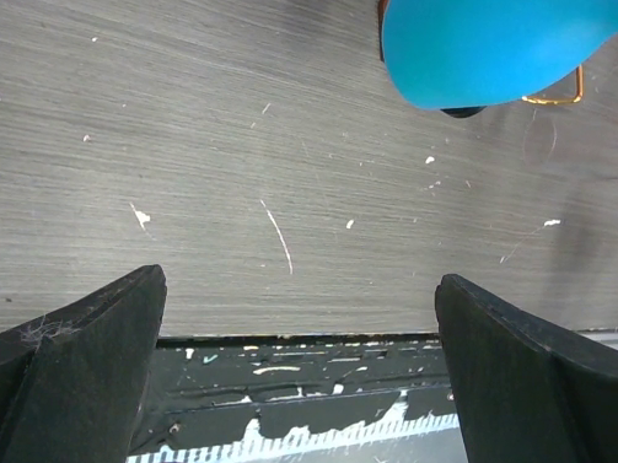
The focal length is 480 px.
how much further is pixel (320,198) than pixel (105,272) from the cam
Tell me briefly.
Roughly 2.8 inches farther from the camera.
Depth of pixel (551,367) from the viewer? Tell me briefly.
3.2 inches, roughly.
What's the range from the camera to pixel (356,96)? Tell me briefly.
Maybe 16.5 inches.
